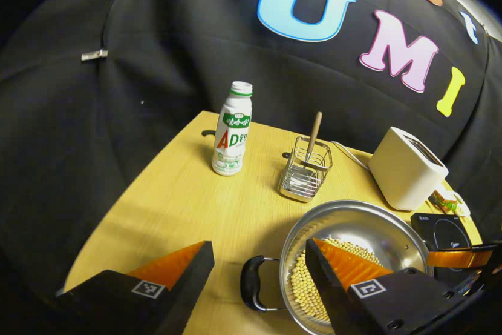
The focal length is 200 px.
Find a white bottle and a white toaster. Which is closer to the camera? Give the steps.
White bottle: at (233, 120), depth ≈ 32.1 cm
White toaster: at (408, 170), depth ≈ 37.1 cm
Compare the depths: 32.1 < 37.1
Closer to the camera: white bottle
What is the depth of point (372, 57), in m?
0.532
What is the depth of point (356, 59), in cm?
54.7
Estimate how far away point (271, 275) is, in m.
0.223
